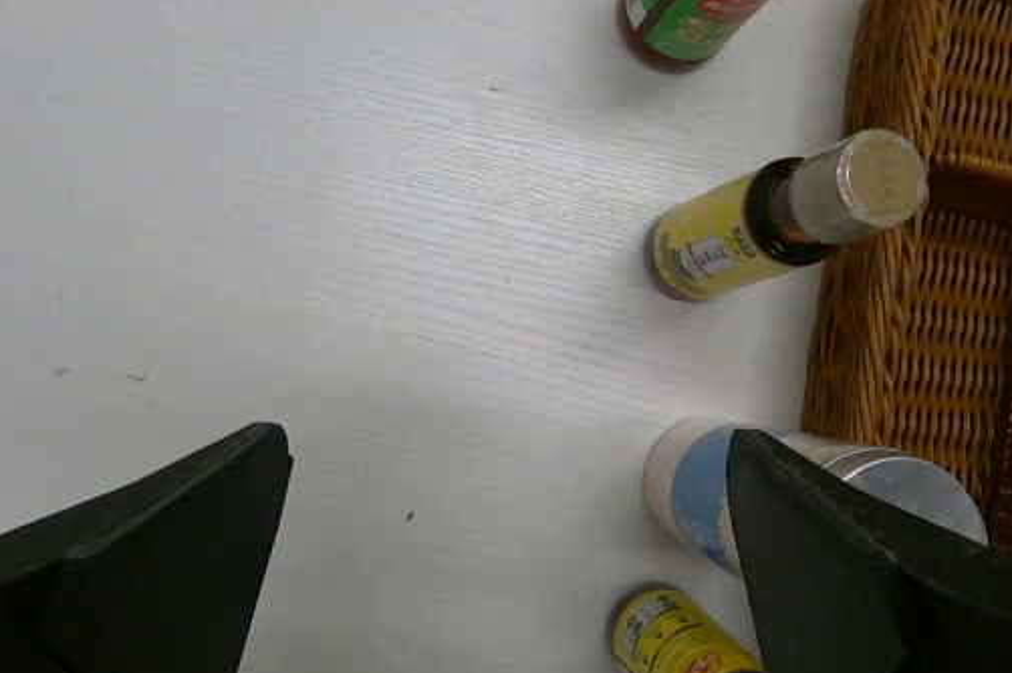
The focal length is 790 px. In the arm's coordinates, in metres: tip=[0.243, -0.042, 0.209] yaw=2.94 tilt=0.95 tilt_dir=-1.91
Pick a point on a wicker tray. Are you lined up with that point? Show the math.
Wicker tray: at (1004, 337)
Going straight down, the gripper lands at: (432, 419)
Error right in the image ≈ 0.276 m
Error up in the image ≈ 0.040 m
Image right, in the arm's axes = (cos(yaw), sin(yaw)) = (cos(2.94), sin(2.94)) = (-0.980, 0.200)
Image up, in the arm's axes = (-sin(yaw), cos(yaw)) = (-0.200, -0.980)
Move = error right × image right + error up × image up = 0.276 × (-0.980, 0.200) + 0.040 × (-0.200, -0.980) = (-0.278, 0.016) m
Target = tip + move = (0.243, -0.042) + (-0.278, 0.016) = (-0.035, -0.026) m
Distance to move = √((-0.278)² + 0.016²) = 0.278 m
Lined up (within 0.02 m)? 0.278 ≥ 0.02, so no
